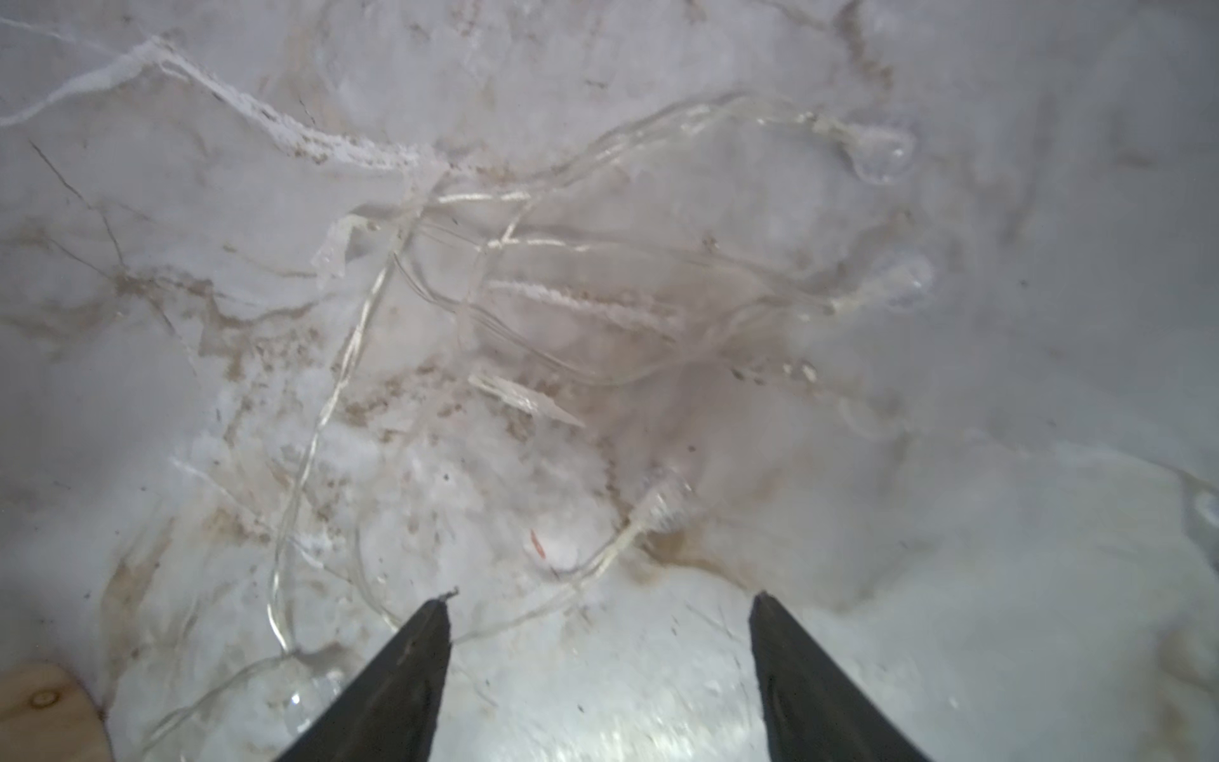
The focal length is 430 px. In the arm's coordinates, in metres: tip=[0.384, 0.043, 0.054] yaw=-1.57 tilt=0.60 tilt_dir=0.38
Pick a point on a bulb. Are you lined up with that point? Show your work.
Bulb: pixel (878, 141)
Spot straight below the gripper: (634, 564)
Offset right in the picture ≈ 0.071 m
Offset up in the picture ≈ 0.116 m
Picture right, in the arm's axes = (cos(yaw), sin(yaw)) = (cos(-1.57), sin(-1.57)) = (0.001, -1.000)
Picture up, in the arm's axes = (-sin(yaw), cos(yaw)) = (1.000, 0.001)
Move = offset right × picture right + offset up × picture up = 0.071 × (0.001, -1.000) + 0.116 × (1.000, 0.001) = (0.116, -0.071) m
New position = tip + move = (0.384, 0.043) + (0.116, -0.071) = (0.500, -0.028) m
Distance to move = √(0.116² + (-0.071)²) = 0.136 m
Lined up (within 0.02 m)? 0.136 ≥ 0.02, so no
